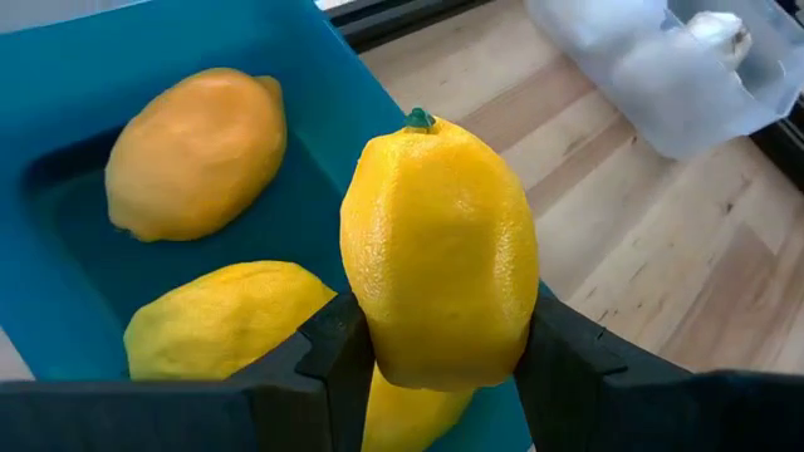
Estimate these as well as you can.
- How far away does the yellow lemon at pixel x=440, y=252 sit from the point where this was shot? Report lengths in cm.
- Roughly 7.7 centimeters.
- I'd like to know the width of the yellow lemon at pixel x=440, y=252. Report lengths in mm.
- Around 39 millimeters across.
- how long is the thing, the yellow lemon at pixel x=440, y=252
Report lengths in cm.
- Roughly 5.7 centimeters at its longest.
